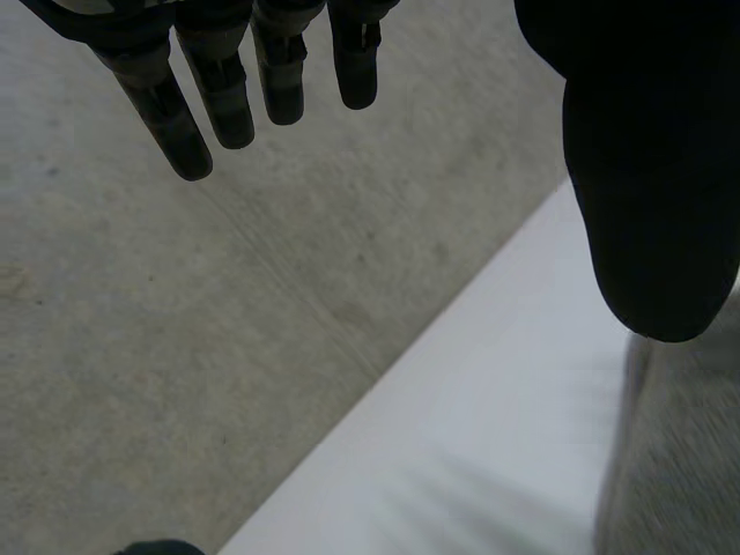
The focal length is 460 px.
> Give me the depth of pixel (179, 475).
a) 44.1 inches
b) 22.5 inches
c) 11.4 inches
b)
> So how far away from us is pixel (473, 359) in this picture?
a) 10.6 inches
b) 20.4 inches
b)
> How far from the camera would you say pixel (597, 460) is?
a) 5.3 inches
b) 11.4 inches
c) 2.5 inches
b)
